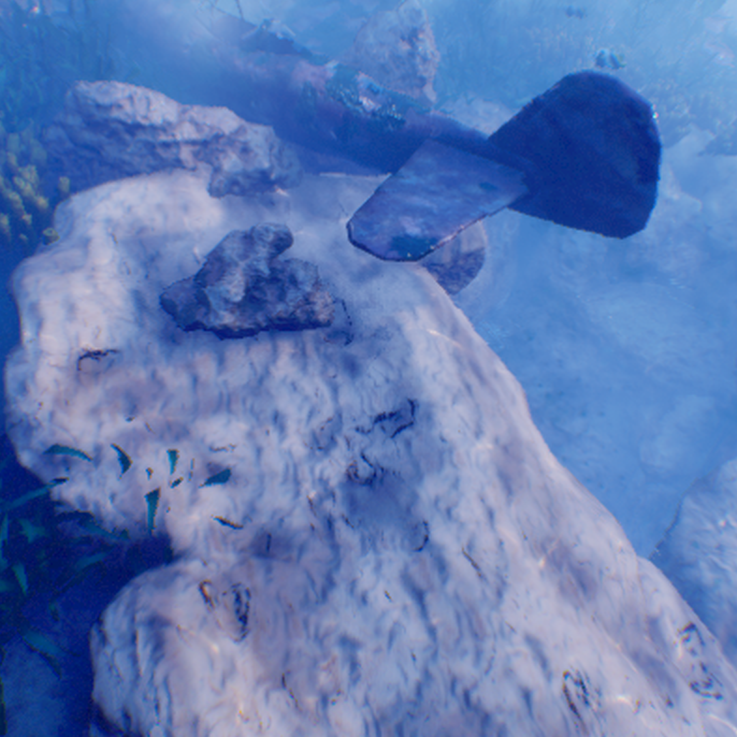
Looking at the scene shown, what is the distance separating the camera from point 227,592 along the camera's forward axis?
16.3 ft

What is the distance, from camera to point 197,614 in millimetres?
4567

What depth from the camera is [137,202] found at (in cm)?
715

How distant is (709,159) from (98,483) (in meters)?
14.5

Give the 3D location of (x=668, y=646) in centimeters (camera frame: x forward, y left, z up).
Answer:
(641, -302, -274)

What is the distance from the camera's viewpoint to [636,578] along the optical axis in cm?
639

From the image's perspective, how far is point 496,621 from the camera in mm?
5029

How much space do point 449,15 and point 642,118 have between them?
37.0ft

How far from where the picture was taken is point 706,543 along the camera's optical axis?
8.47 m

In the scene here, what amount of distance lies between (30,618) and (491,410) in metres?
4.42

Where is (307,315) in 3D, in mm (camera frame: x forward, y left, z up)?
(6375, 647, 602)

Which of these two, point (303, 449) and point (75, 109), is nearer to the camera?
point (303, 449)

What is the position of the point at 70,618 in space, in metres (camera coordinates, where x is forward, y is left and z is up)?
(4.93, 2.31, -1.89)

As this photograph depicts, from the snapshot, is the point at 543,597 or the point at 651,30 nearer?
the point at 543,597

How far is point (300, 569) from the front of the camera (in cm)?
527

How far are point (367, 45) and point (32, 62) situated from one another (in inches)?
211

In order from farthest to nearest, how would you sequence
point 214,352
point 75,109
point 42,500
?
point 75,109 → point 214,352 → point 42,500

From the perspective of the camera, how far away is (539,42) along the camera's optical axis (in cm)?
1355

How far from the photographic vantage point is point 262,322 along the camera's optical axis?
6.33 metres

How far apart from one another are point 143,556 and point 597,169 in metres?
5.97

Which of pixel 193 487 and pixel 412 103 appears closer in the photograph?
pixel 193 487

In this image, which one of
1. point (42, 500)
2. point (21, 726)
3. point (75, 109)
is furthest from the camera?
point (75, 109)

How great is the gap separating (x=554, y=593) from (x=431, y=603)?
3.73 ft
